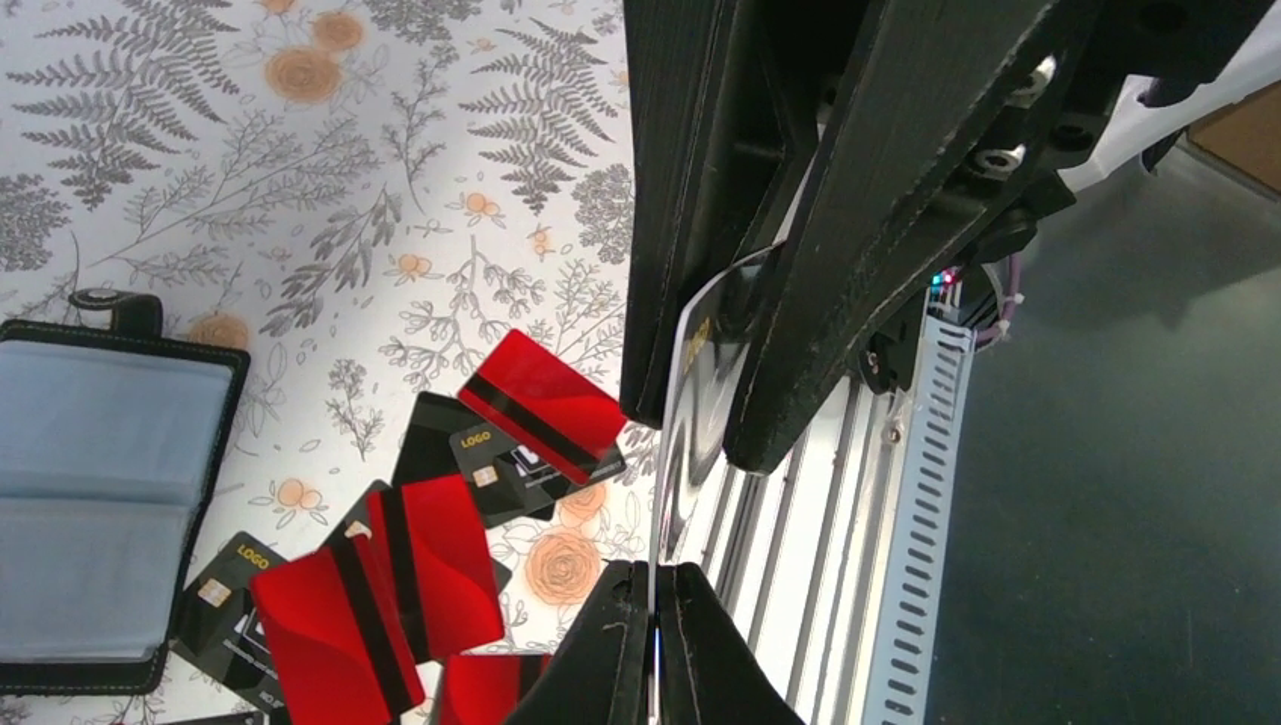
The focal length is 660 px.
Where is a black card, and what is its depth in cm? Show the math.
Pixel: (219, 642)
Edge pixels: (228, 687), (230, 541)
Span in the image = √((230 - 228)² + (687 - 541)²) = 146 px
Actual span ≈ 6.3 cm
Distance from the camera = focal length · actual span / span in the image = 660 · 6.3 / 146 = 28.5 cm
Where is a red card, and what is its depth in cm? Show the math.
Pixel: (526, 391)
Edge pixels: (484, 361), (607, 450)
Span in the image = √((607 - 484)² + (450 - 361)²) = 152 px
Actual span ≈ 8.6 cm
Distance from the camera = focal length · actual span / span in the image = 660 · 8.6 / 152 = 37.3 cm
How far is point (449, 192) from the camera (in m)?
0.396
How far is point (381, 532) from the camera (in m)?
0.324
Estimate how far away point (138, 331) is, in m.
0.317
